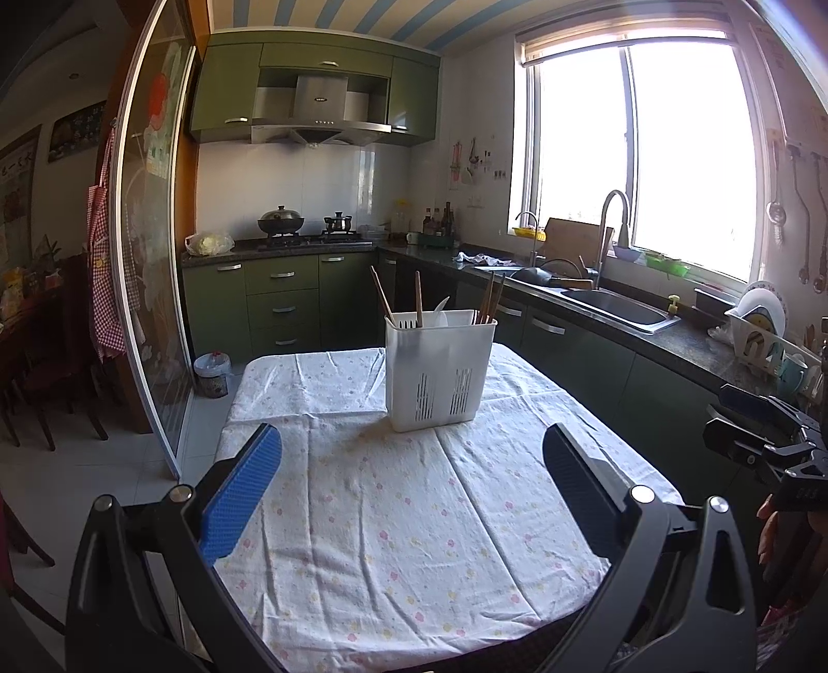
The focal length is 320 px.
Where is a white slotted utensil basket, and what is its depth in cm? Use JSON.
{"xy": [435, 365], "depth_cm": 40.5}
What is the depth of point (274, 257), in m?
1.72
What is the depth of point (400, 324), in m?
0.42
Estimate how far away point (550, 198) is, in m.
1.53
